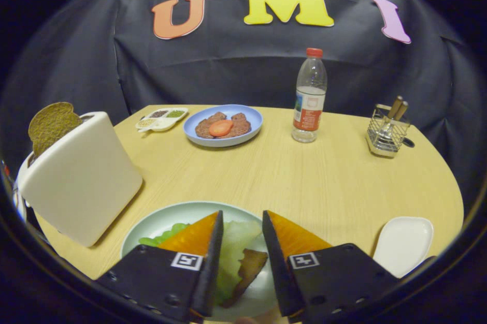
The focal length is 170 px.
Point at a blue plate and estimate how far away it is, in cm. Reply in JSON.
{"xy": [229, 109], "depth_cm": 52.5}
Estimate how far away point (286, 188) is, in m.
0.259
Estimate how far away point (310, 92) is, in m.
0.311
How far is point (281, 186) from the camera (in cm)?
26.3
